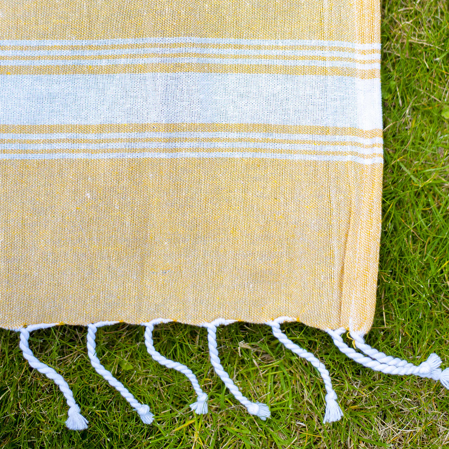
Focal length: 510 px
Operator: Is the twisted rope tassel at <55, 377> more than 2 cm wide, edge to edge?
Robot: no
